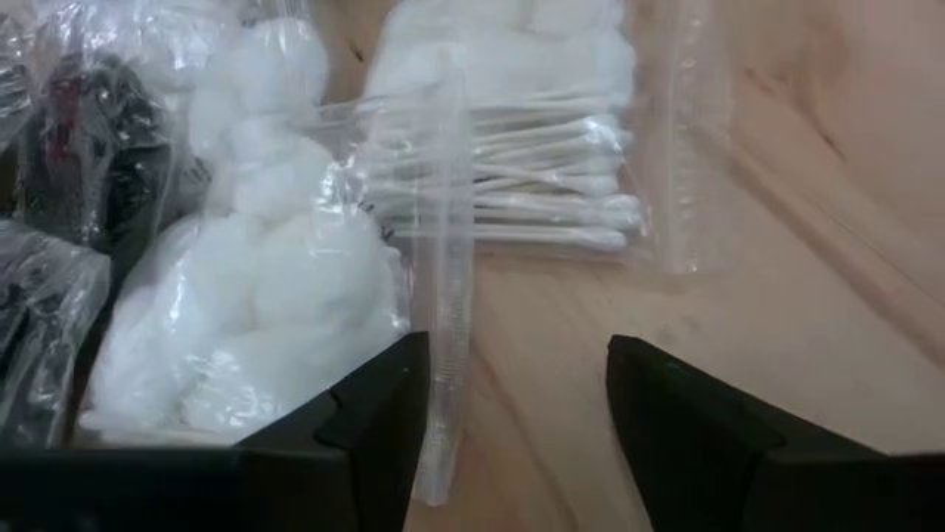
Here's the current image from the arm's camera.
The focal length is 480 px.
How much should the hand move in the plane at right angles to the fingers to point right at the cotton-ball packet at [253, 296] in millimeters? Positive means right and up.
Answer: (-61, 11)
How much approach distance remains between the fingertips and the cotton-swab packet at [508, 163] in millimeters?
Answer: 32
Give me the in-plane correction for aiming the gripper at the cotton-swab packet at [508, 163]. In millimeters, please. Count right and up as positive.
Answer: (-2, 37)
